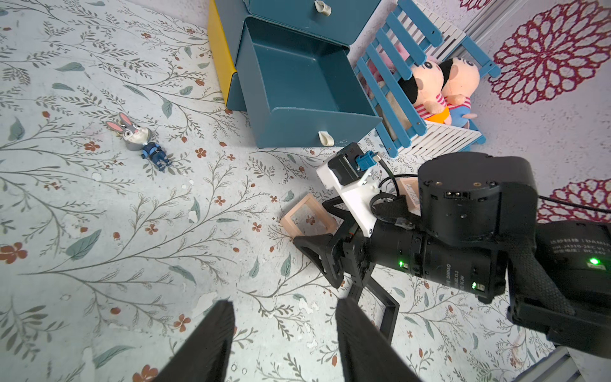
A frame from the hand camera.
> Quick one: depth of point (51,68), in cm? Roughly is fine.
29 cm, roughly.
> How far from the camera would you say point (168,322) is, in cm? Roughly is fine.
Around 22 cm.
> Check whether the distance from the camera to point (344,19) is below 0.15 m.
No
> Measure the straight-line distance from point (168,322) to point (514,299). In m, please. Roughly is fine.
That's roughly 0.31 m.
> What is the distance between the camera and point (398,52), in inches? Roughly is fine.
About 21 in.
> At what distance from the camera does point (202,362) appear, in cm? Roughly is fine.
I'd say 6 cm.
